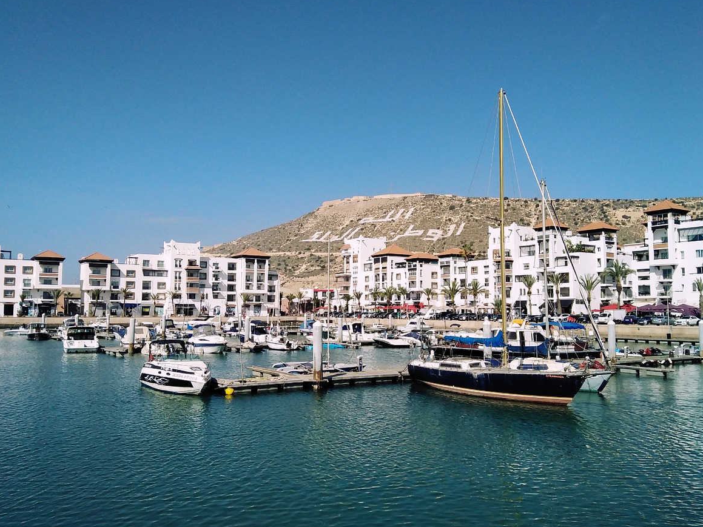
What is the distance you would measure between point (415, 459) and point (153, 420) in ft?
54.9

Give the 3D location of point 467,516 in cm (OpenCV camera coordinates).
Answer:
(415, 909, 2083)

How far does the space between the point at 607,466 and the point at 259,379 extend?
25446 mm

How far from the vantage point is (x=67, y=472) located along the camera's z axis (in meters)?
25.0

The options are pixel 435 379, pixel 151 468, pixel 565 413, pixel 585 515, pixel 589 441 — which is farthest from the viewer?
pixel 435 379

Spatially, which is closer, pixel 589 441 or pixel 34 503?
pixel 34 503

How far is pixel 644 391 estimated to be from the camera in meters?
44.9

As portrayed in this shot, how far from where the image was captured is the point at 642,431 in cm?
3258

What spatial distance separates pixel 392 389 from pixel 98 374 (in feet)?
90.5

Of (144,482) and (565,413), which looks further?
(565,413)

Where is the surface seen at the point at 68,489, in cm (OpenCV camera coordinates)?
(-1128, 900, 2306)

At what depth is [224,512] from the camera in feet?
68.4

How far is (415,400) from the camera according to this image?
136ft

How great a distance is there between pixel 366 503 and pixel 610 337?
45.5 metres

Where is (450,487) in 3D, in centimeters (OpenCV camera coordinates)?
(401, 913, 2361)

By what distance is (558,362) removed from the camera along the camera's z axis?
3920cm

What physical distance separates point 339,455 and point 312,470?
8.96 ft

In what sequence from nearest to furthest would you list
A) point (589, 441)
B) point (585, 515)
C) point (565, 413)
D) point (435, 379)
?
1. point (585, 515)
2. point (589, 441)
3. point (565, 413)
4. point (435, 379)

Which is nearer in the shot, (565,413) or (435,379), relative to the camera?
(565,413)

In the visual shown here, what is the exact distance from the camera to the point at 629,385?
4771 centimetres

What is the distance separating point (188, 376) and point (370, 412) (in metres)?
13.5

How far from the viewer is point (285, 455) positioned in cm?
2774

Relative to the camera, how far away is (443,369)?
4366 cm
